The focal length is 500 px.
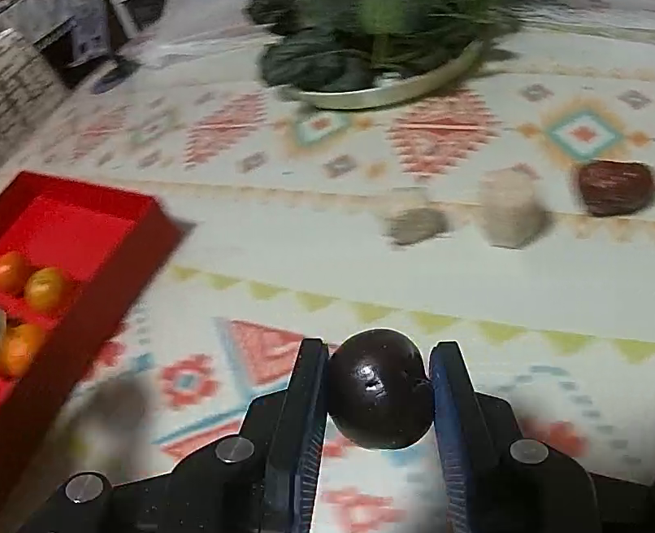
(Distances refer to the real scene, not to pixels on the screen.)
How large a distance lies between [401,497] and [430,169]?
18.6 cm

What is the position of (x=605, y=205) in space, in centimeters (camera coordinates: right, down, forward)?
(13.5, -2.8, 21.5)

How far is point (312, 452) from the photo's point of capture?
0.091 m

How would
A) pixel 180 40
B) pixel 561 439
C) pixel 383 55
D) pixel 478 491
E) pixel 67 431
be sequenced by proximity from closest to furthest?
pixel 478 491
pixel 561 439
pixel 67 431
pixel 383 55
pixel 180 40

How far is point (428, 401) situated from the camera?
10.9cm

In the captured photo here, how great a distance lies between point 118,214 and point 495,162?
0.263 meters

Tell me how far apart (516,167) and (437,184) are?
0.047 m

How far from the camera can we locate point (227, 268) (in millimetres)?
285

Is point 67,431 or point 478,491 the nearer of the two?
point 478,491

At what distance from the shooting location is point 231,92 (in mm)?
436

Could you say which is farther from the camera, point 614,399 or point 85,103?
point 85,103

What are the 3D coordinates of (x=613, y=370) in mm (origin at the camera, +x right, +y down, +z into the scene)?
(115, 45, 176)

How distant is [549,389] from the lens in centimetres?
18.2

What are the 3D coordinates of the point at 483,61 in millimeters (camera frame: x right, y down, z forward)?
(118, -157, 347)

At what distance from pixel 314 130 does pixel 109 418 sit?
236 millimetres

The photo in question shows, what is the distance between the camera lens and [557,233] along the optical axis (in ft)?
0.748

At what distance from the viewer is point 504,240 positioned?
0.228m

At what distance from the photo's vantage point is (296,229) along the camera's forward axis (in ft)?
0.944

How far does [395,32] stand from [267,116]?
0.407 ft

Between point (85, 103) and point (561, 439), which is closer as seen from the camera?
point (561, 439)

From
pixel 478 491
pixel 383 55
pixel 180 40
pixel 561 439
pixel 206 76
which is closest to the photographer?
pixel 478 491

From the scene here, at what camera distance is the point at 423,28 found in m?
0.302

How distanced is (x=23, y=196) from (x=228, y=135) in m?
0.222
